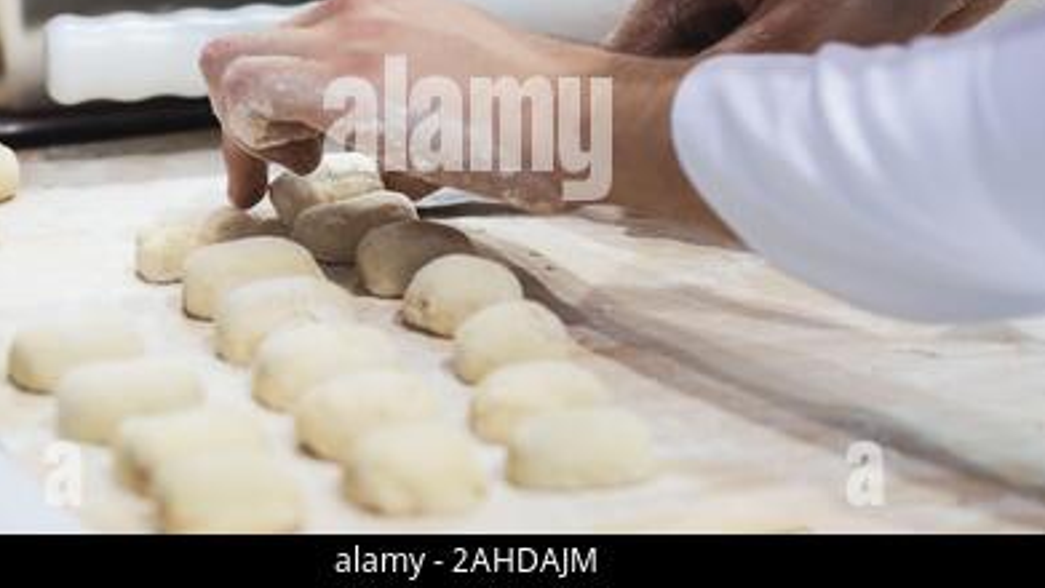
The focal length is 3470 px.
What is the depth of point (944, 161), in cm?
115.2
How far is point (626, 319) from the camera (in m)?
1.31
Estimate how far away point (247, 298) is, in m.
1.26
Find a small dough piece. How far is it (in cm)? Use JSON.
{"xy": [581, 450], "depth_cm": 114.6}
